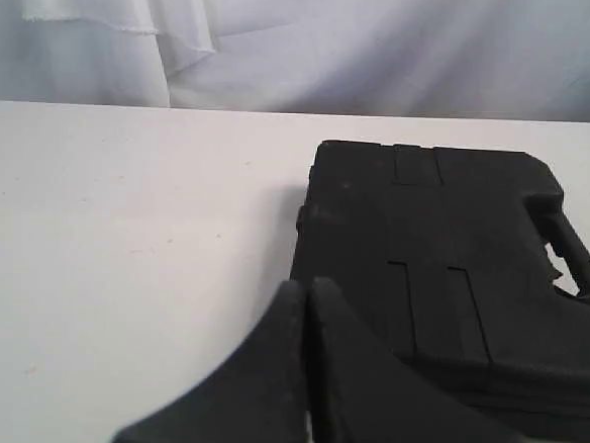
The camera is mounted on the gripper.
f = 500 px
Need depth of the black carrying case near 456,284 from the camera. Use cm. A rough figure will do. roughly 29 centimeters
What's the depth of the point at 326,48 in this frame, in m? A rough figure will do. roughly 0.78 meters
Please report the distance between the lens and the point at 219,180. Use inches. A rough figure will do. roughly 20 inches
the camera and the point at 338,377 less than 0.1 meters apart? yes
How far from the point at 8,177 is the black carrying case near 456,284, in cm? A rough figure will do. roughly 45 centimeters
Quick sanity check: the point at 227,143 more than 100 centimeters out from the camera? no
